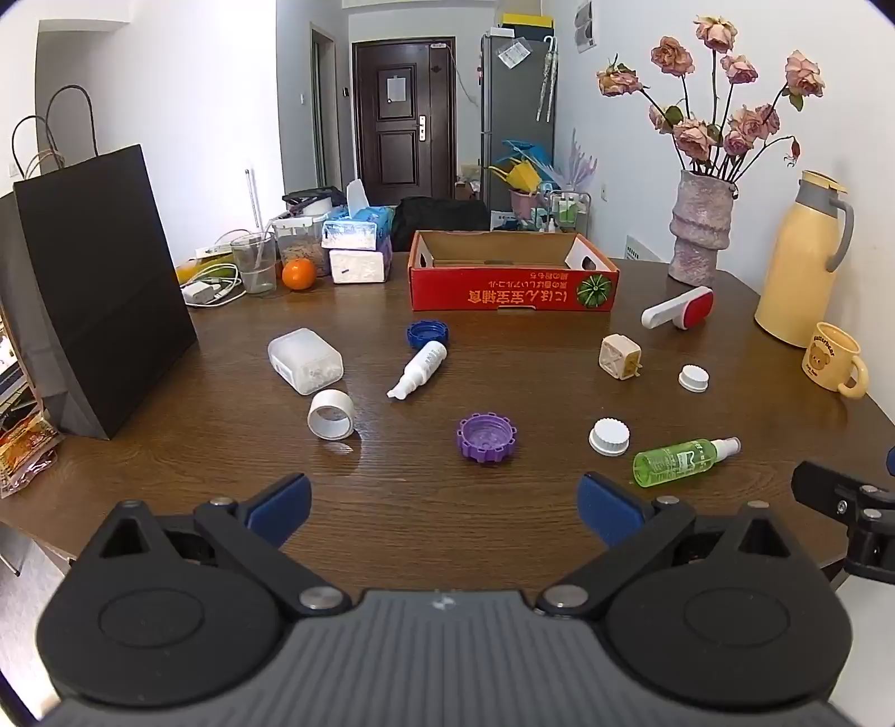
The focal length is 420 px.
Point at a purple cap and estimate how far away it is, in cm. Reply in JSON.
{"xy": [486, 438], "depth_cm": 39.2}
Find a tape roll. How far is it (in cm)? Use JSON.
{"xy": [330, 418], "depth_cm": 39.8}
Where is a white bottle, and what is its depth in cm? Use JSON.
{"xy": [430, 357], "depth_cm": 48.6}
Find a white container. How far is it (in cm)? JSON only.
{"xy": [300, 354], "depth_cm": 47.0}
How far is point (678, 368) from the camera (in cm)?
51.1
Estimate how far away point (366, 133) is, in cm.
430.3
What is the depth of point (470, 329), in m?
0.60
